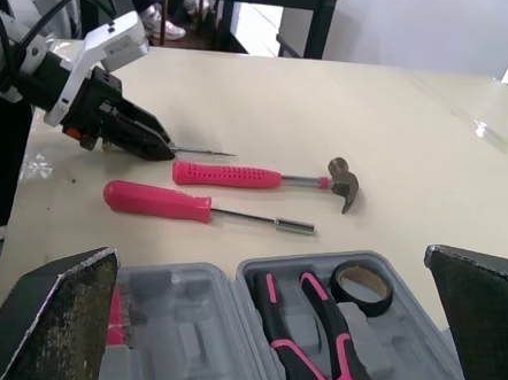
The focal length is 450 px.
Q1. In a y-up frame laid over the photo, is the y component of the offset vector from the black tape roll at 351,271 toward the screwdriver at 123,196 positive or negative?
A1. positive

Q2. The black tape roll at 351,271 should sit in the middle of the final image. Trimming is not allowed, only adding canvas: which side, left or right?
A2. right

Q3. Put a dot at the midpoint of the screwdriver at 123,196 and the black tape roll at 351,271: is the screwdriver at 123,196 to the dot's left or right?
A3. left

